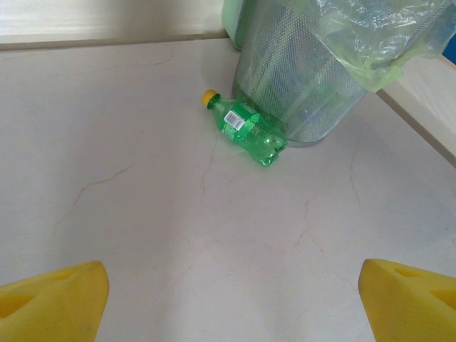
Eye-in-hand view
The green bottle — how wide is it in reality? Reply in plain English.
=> The true width of the green bottle is 5.9 centimeters.
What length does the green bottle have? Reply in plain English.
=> The longest measurement of the green bottle is around 16.0 centimeters.
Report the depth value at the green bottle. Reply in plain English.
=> The distance between the lens and the green bottle is 43.0 centimeters.
